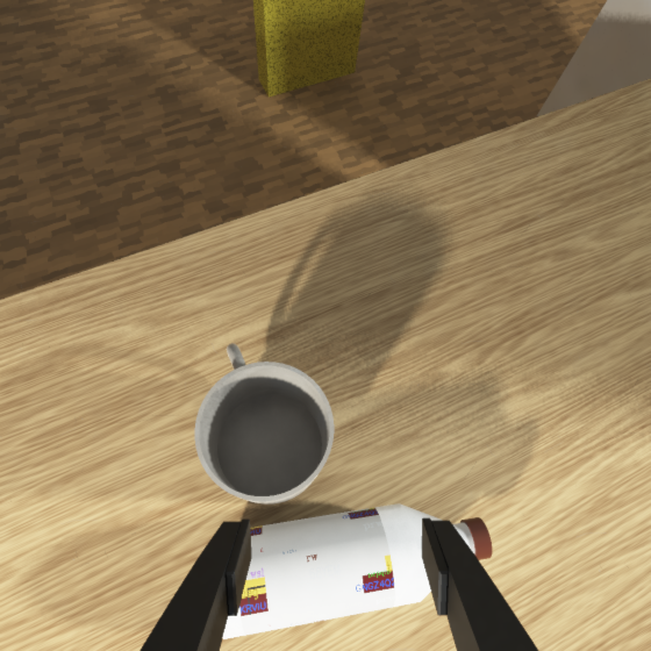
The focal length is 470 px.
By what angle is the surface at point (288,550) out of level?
28°
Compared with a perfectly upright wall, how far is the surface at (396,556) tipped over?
88°
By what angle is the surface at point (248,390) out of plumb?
1°
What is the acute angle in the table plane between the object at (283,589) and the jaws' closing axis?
8°
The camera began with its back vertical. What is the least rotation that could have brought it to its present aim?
67°
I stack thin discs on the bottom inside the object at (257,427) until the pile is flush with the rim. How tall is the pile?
8.5 cm
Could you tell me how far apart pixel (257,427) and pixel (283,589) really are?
13.7 cm
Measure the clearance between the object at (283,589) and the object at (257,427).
1.5 cm
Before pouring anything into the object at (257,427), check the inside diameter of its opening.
9.2 cm
